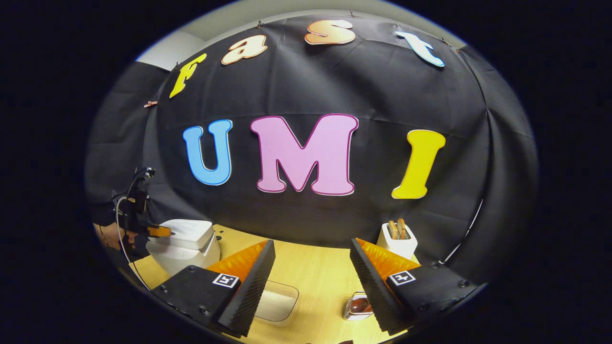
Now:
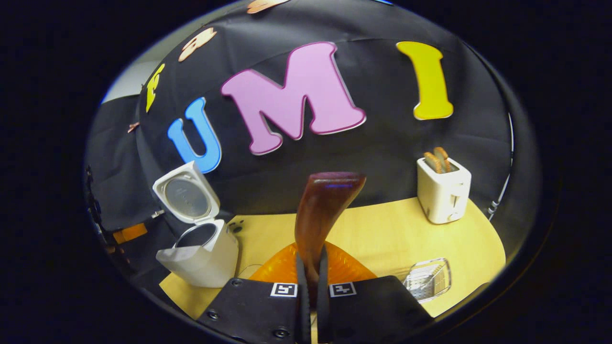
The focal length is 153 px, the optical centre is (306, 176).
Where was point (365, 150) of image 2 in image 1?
[344, 210]
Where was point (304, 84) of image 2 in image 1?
[319, 151]
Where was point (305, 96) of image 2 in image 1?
[316, 162]
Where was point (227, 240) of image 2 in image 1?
[214, 249]
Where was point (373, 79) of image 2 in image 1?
[373, 160]
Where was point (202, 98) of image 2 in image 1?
[230, 122]
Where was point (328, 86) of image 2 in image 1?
[337, 159]
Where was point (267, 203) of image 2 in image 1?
[251, 226]
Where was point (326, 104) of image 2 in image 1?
[329, 174]
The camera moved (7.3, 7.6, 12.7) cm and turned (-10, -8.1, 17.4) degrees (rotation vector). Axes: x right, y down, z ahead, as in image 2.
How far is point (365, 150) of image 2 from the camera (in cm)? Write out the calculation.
Match in image 1: (344, 210)
Lens distortion: too large to triangulate
Depth ~ 42.3 cm
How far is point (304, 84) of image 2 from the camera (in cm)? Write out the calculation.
Match in image 1: (319, 151)
Lens distortion: too large to triangulate
Depth ~ 32.8 cm
